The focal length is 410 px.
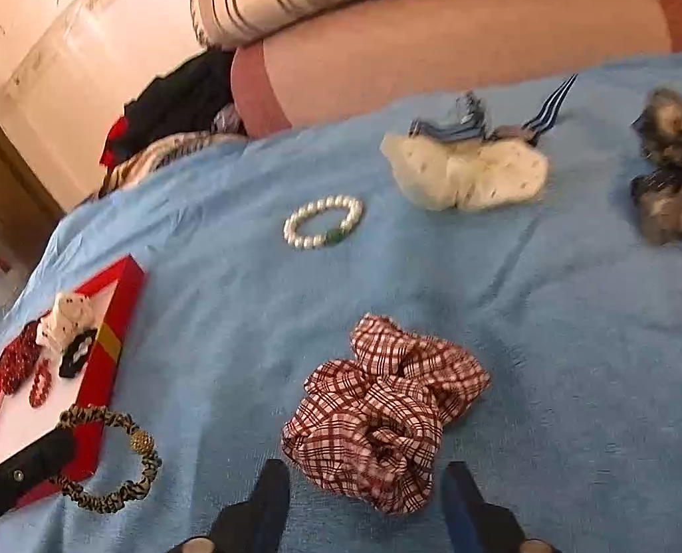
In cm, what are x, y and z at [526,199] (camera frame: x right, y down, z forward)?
(12.1, -5.6, 25.0)

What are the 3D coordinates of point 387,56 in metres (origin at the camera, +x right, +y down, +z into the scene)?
(0.062, -0.336, 0.546)

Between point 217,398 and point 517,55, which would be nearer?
point 217,398

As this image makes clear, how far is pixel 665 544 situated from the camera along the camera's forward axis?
0.280 feet

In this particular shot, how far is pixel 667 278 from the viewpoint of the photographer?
17.3 cm

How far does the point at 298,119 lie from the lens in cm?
63.3

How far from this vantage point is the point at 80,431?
0.228 m

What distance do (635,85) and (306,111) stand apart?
18.80 inches

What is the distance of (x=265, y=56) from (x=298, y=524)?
667 millimetres

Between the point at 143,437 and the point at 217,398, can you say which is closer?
the point at 143,437

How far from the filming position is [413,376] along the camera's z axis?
0.156 m

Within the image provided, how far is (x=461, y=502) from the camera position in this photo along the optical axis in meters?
0.089

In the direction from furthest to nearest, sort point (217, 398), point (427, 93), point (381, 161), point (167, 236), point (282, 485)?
point (427, 93) > point (167, 236) > point (381, 161) > point (217, 398) > point (282, 485)

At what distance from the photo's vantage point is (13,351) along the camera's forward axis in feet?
1.246

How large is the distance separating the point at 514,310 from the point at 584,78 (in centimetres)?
42.5

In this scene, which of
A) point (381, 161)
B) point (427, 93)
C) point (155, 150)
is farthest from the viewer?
point (155, 150)

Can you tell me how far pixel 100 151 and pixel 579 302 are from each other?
52.72 inches

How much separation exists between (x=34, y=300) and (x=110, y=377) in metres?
0.496

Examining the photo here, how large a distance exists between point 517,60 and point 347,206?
38.9cm

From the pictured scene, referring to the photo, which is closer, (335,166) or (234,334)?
(234,334)

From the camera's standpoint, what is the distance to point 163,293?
36.7cm

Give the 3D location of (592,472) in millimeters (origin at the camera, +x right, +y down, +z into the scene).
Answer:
(97, 70, 121)

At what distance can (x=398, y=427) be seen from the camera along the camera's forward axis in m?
0.133
